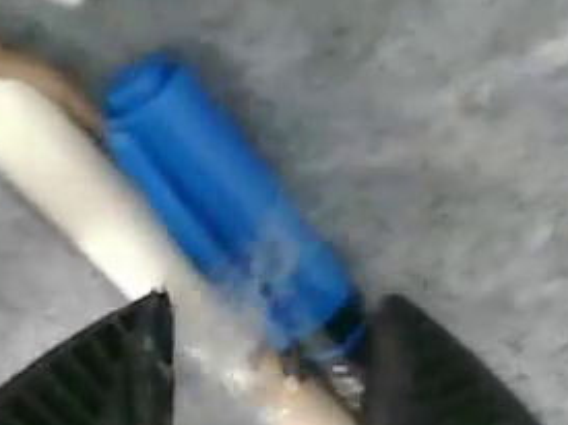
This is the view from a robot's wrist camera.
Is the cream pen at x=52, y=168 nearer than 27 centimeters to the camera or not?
Yes

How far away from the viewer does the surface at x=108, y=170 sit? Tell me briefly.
Depth: 12.2 centimeters.

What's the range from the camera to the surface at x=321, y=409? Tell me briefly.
13.8 centimeters or so.

